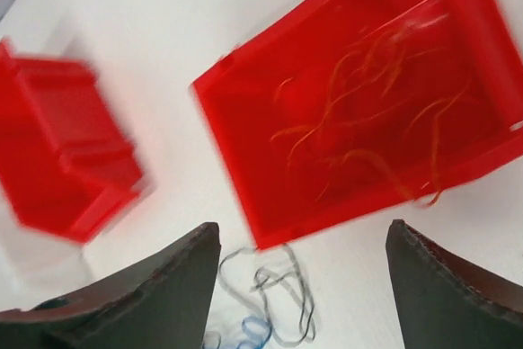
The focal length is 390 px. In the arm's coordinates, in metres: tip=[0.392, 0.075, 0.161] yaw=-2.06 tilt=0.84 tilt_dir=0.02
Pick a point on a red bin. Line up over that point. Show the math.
Red bin: pixel (58, 150)
Spot straight below the gripper: (367, 195)
Error right in the picture ~ -0.280 m
Error up in the picture ~ 0.015 m
Picture right, in the arm's axes = (cos(yaw), sin(yaw)) = (cos(-2.06), sin(-2.06)) = (-0.470, -0.883)
Picture up, in the arm's axes = (-sin(yaw), cos(yaw)) = (0.883, -0.470)
Move = error right * picture right + error up * picture up = -0.280 * (-0.470, -0.883) + 0.015 * (0.883, -0.470) = (0.145, 0.240) m
Goal = tip + move = (0.392, 0.075) + (0.145, 0.240) = (0.537, 0.315) m
Distance to move = sqrt(0.145**2 + 0.240**2) = 0.280 m
Already lined up (within 0.02 m)? 0.280 >= 0.02, so no
